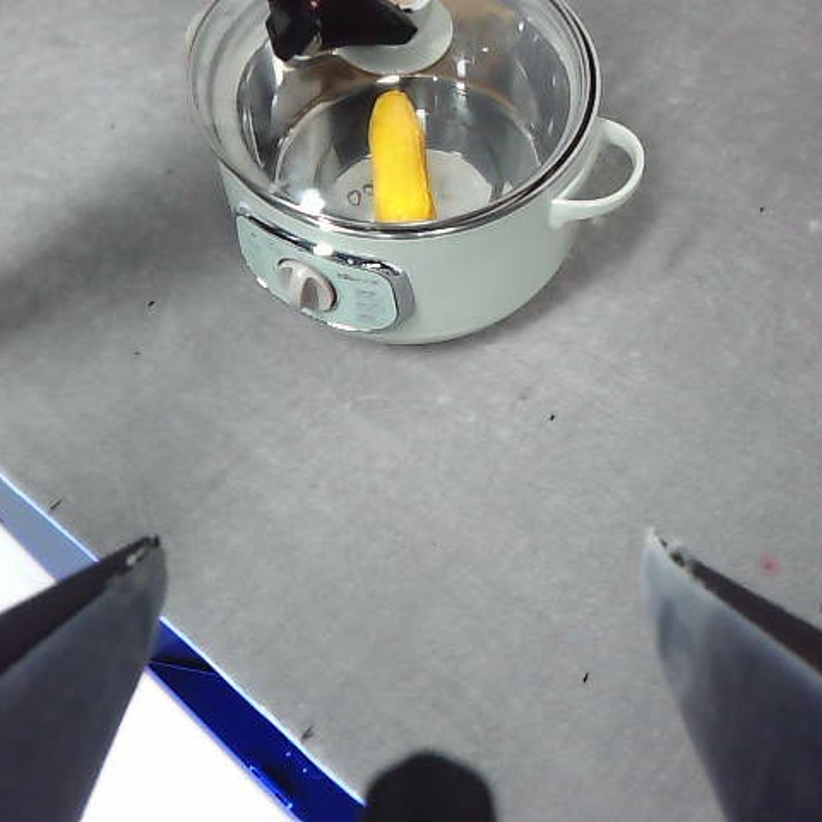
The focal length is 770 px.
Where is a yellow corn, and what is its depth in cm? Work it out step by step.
Position in the image: (399, 158)
Endpoints: (370, 159), (425, 154)
Size in pixels = sqrt((425 - 370)**2 + (159 - 154)**2) = 55 px
True size ~ 3.7 cm
Depth = focal length * true size / size in pixels = 770 * 3.7 / 55 = 51.8 cm
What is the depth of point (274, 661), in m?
0.46
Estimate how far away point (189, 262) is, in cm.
58.0
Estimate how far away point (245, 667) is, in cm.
45.6
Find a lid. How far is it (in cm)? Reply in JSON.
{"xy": [524, 88], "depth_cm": 52.1}
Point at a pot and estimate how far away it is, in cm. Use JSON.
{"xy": [422, 283], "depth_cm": 45.5}
